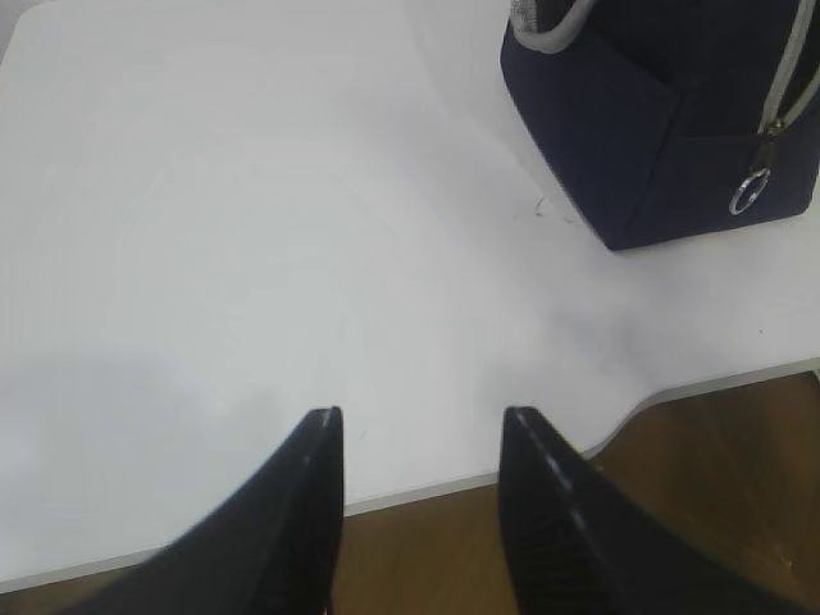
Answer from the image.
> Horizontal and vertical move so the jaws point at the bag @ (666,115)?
126 mm to the right, then 41 mm up
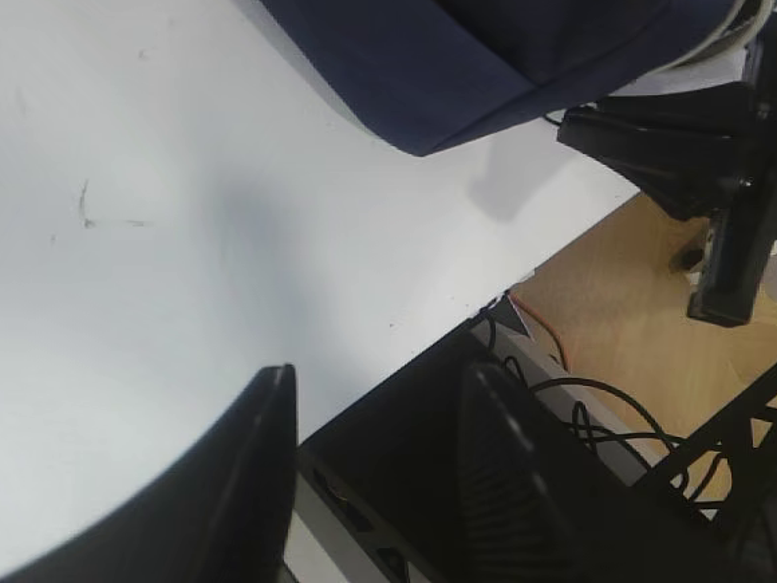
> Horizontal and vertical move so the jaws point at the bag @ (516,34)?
44 mm to the right, then 61 mm up
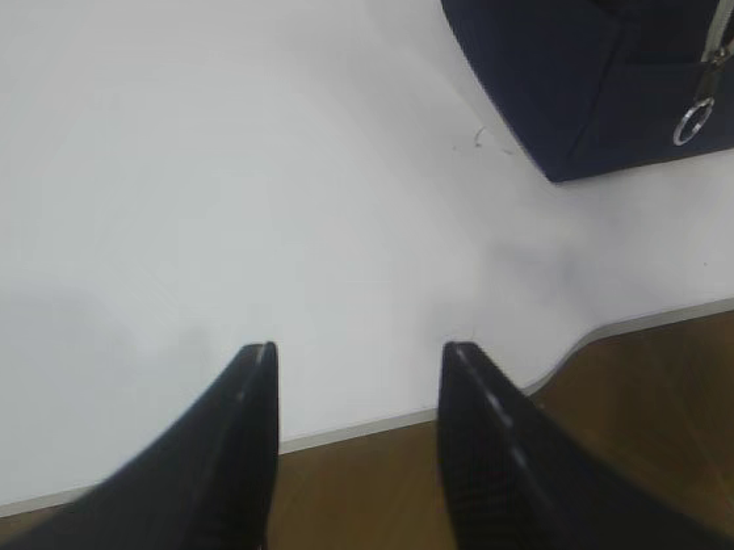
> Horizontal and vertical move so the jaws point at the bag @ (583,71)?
121 mm to the right, then 25 mm up
